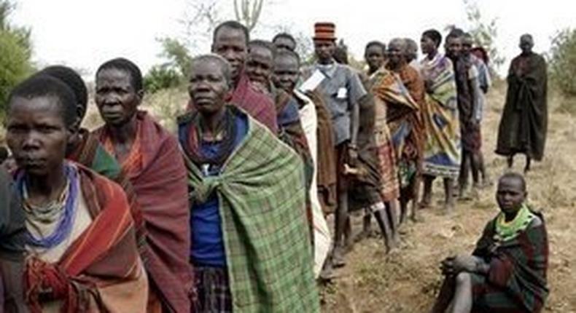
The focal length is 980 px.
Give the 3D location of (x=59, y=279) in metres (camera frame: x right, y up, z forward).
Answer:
(-0.63, -0.34, 2.70)

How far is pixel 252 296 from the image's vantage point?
13.1ft

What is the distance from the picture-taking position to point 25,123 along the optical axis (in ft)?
8.89

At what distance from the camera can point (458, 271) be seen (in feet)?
18.8

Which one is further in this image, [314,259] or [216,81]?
[314,259]

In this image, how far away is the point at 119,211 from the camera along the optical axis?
2.82m

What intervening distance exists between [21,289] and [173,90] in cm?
1705

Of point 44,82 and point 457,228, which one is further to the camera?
point 457,228

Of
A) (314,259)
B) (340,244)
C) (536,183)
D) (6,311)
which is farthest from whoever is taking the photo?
(536,183)

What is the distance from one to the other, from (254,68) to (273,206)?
1.24 metres

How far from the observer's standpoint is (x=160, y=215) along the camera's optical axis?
341 cm

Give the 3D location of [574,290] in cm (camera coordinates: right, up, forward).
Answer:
(198, -93, 679)

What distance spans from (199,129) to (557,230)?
4.91m

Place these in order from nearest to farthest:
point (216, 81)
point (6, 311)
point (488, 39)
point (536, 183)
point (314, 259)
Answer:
1. point (6, 311)
2. point (216, 81)
3. point (314, 259)
4. point (536, 183)
5. point (488, 39)

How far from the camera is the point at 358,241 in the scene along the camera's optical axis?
7.79 m

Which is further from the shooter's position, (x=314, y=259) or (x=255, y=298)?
(x=314, y=259)

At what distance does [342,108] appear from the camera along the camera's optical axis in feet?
21.9

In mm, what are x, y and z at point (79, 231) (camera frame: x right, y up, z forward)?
(-589, -211, 2771)

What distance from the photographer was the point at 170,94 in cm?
1844

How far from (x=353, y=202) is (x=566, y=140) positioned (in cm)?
728

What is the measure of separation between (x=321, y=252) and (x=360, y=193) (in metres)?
2.17

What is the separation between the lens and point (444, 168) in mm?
8680

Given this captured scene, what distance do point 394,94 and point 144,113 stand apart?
425 centimetres
